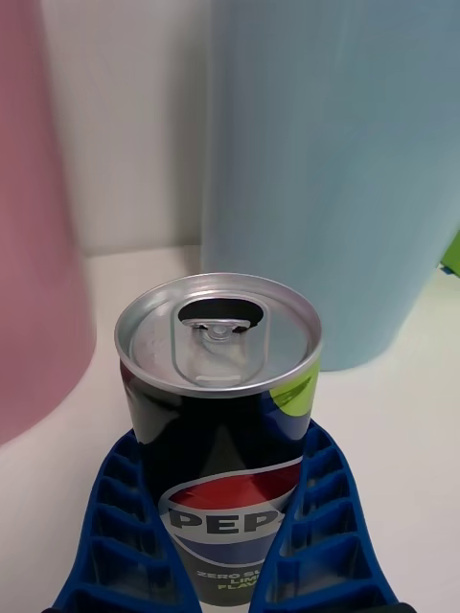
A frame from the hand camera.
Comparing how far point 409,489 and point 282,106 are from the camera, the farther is point 409,489.
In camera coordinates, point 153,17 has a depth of 22.2 centimeters.
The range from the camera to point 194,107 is 26.2 centimeters.
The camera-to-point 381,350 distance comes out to 24.5 centimeters.
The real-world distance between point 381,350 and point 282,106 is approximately 16.5 centimeters.
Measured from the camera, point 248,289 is 12.5 centimeters away.
